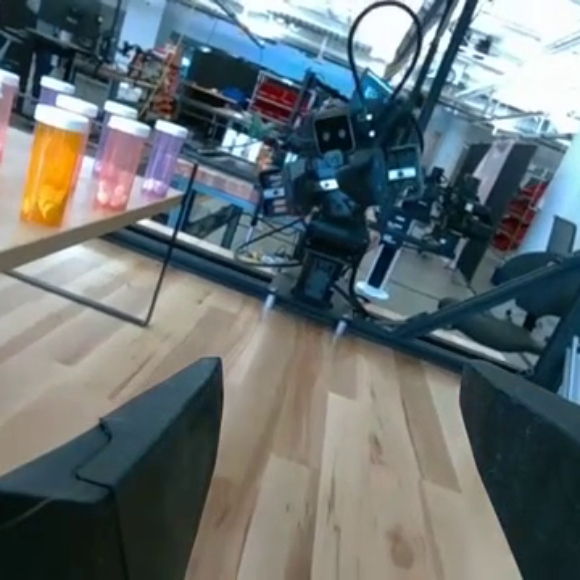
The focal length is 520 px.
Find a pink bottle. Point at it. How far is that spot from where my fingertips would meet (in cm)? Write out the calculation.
Where the fingertips would meet: at (353, 385), depth ≈ 11.0 cm
Pink bottle: at (128, 131), depth ≈ 35.8 cm
Ahead = object depth − fingertip depth = 35.8 − 11.0 = 24.8 cm
Right of the fingertips ≈ -13.2 cm
Down from the fingertips ≈ -13.1 cm
Total distance = √(ahead² + right² + down²) = √(24.8² + (-13.2)² + (-13.1)²) = 31.0 cm
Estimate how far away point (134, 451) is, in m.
0.065
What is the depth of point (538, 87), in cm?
449.8
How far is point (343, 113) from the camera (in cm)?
62.6
